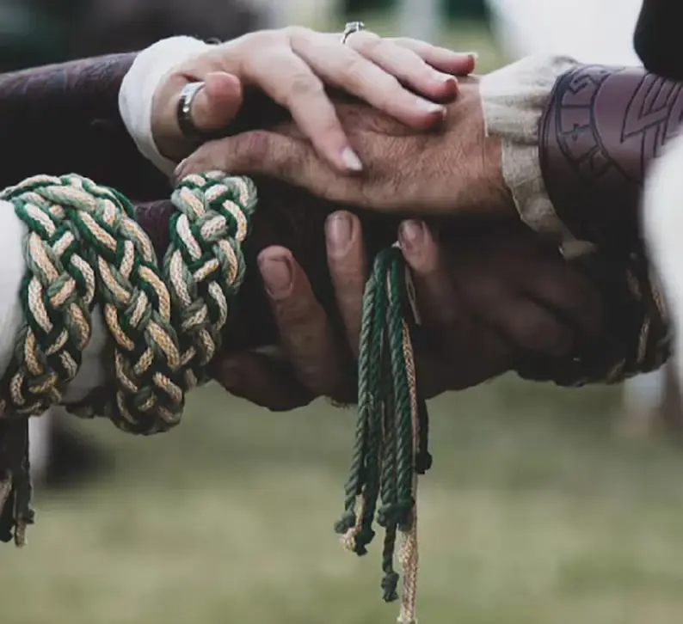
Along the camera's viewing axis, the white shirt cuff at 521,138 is 100.9 cm out.
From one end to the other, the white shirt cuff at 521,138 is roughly 9.5 cm.
